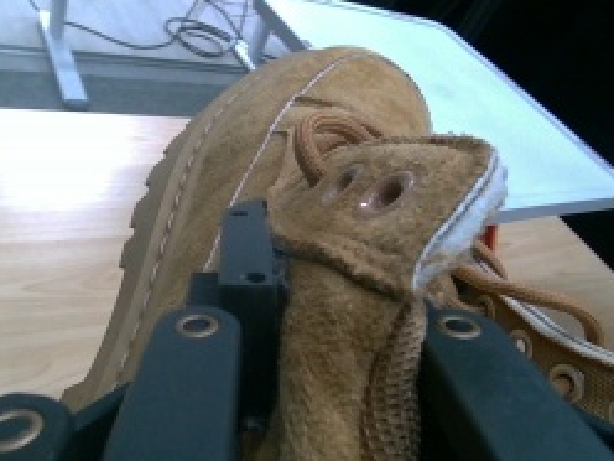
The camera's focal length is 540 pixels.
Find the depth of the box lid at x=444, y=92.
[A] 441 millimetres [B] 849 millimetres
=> A
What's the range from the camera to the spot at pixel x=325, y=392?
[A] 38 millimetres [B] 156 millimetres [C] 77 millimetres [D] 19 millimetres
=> C
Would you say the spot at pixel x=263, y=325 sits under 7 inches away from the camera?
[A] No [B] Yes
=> B
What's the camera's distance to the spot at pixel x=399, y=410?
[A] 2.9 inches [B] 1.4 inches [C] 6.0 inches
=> A
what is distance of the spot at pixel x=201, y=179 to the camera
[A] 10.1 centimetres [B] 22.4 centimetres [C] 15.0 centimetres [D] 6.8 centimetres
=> C
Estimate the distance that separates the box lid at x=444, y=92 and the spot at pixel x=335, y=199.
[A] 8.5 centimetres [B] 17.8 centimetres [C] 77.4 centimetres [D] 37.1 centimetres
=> D
